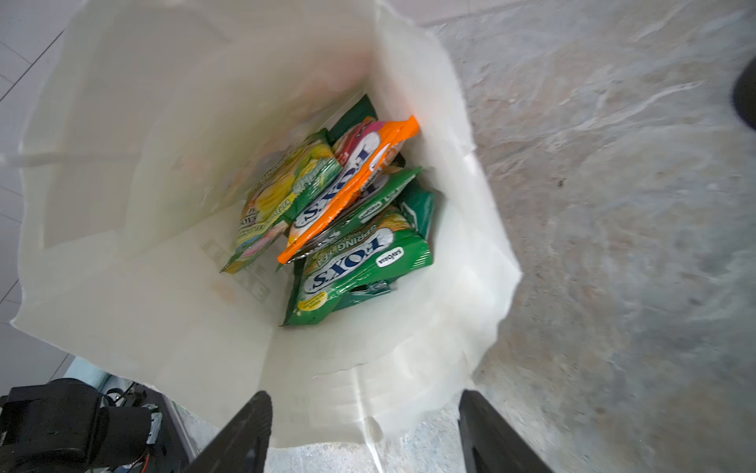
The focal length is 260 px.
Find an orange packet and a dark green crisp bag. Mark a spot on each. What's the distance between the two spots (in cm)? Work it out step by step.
Orange packet: at (368, 146), depth ≈ 20.1 cm
Dark green crisp bag: at (384, 250), depth ≈ 21.7 cm
Difference in the image plane ≈ 7.5 cm
Depth difference = 21.7 − 20.1 = 1.6 cm
Distance = √(difference in the image plane² + depth difference²) = √(7.5² + 1.6²) = 7.7 cm
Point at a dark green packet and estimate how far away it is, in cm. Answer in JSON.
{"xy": [415, 201], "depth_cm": 22.6}
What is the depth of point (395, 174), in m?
0.219
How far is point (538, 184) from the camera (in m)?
0.263
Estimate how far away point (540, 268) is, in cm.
23.2
